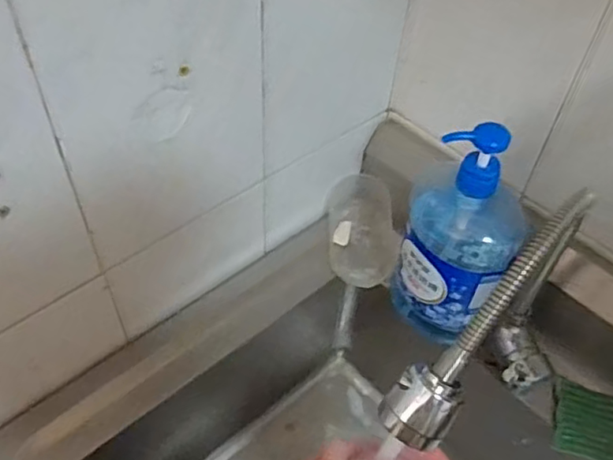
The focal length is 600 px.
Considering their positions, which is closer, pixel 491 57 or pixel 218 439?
pixel 491 57

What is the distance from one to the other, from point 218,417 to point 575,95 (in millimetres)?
535

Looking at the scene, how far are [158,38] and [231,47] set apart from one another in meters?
0.07

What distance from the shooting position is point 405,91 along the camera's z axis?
2.344 feet

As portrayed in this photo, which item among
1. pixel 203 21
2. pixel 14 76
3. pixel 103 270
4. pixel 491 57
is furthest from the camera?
pixel 491 57

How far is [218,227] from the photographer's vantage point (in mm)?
640

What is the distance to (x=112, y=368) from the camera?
62.3 centimetres

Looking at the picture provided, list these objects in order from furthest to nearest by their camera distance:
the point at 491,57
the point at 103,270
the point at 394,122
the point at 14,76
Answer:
the point at 394,122 > the point at 491,57 > the point at 103,270 > the point at 14,76

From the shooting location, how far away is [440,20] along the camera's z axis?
0.64m

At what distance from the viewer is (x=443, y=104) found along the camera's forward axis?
0.68m

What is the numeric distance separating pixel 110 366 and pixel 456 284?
369 mm

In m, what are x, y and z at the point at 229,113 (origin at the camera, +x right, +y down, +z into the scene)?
(-0.071, -0.109, 0.558)

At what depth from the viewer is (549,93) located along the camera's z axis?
58.3cm

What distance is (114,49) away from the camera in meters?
0.44

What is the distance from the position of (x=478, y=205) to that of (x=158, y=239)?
1.019ft

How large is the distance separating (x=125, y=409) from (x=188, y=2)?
1.311ft

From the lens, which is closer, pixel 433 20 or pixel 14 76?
pixel 14 76

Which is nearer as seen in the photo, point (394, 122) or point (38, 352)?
point (38, 352)

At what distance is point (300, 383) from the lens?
85.0 cm

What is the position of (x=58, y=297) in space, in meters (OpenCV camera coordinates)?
(-0.230, 0.062, 0.548)

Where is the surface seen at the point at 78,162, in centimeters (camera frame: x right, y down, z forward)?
(-18.2, -5.3, 47.3)

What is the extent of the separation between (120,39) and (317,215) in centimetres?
39.0

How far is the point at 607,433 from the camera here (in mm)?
612
